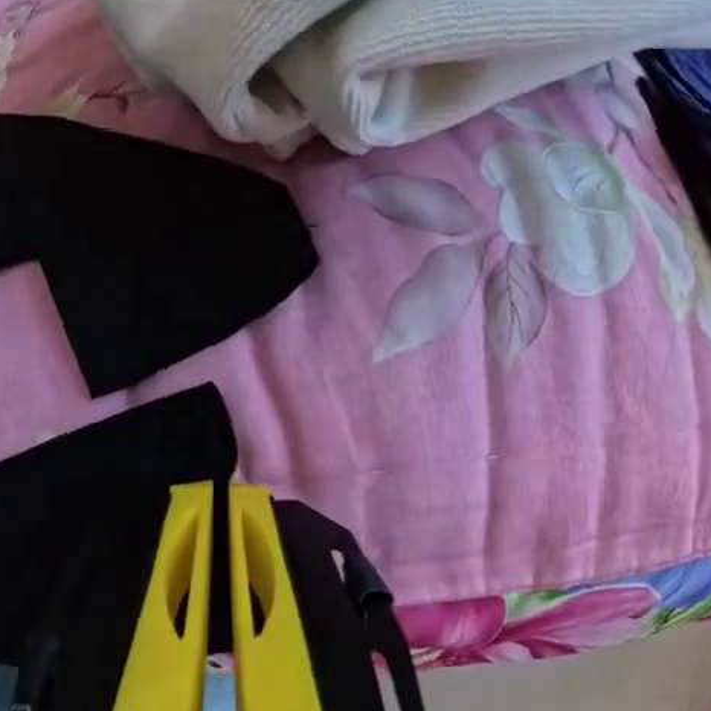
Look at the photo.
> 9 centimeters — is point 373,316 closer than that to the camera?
no
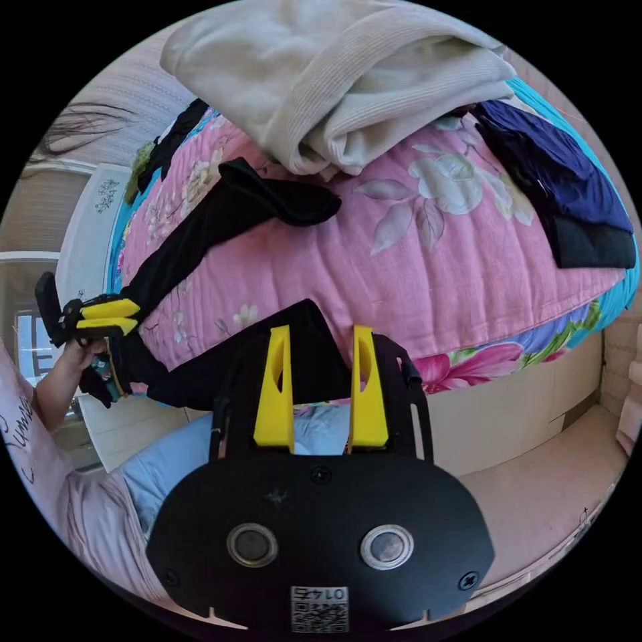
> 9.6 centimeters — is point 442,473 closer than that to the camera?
yes
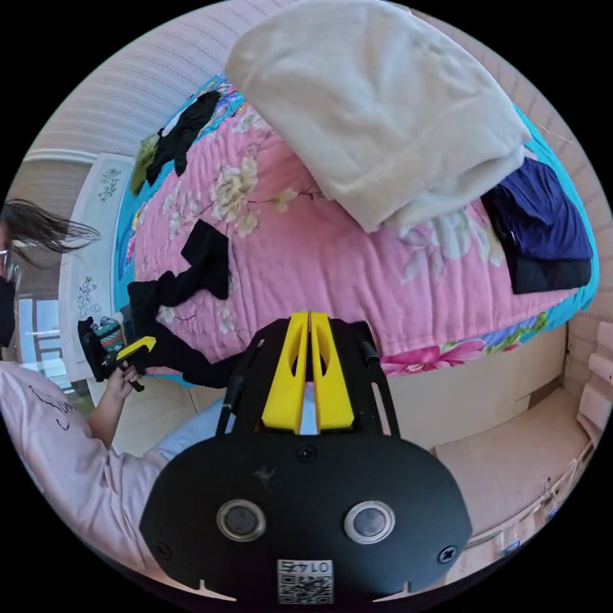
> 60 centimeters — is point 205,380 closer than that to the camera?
yes
